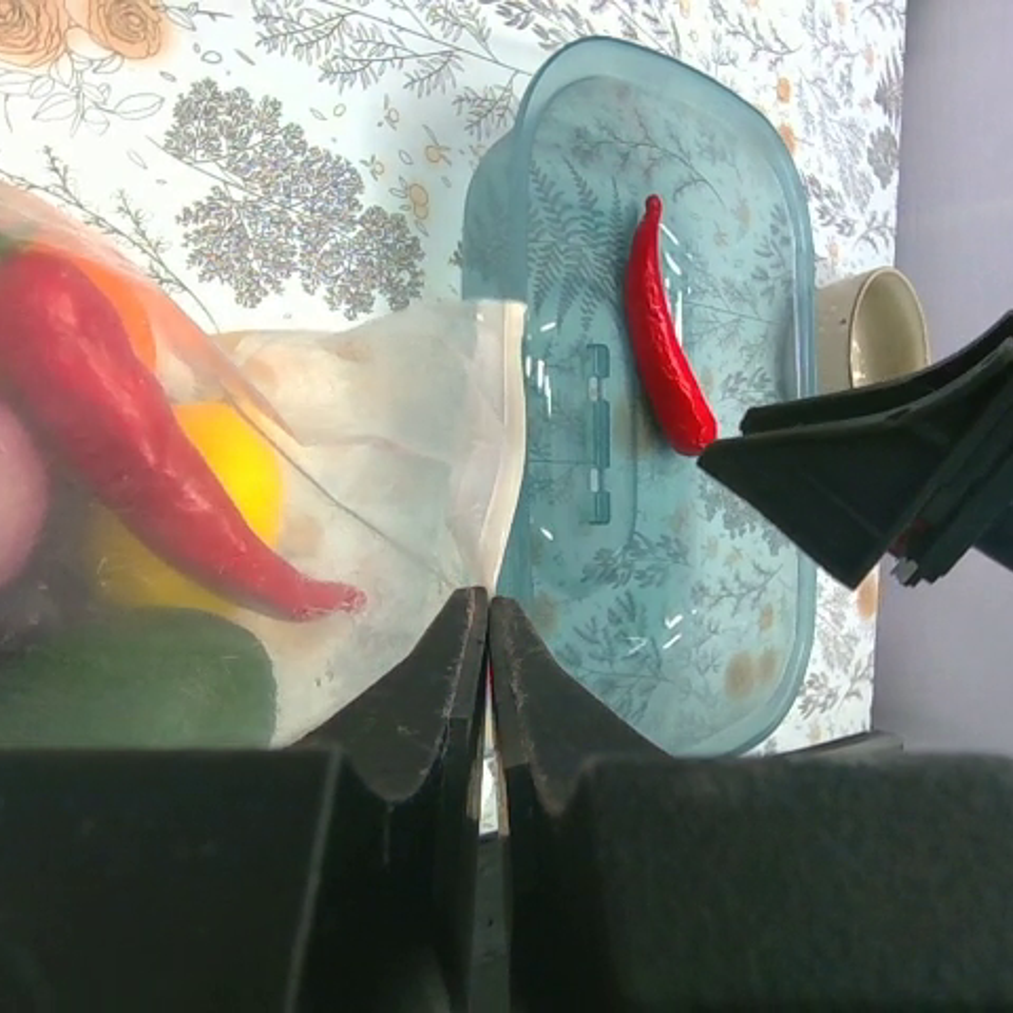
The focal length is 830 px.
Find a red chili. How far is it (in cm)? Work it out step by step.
Location: (672, 389)
Opposite edges: (635, 232), (690, 455)
Apparent span = sqrt((690 - 635)^2 + (455 - 232)^2) = 230 px
Real span: about 14.0 cm
Depth = focal length * real span / apparent span = 830 * 14.0 / 230 = 50.5 cm
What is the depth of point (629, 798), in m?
0.03
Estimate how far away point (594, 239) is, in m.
0.49
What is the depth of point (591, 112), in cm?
48.3
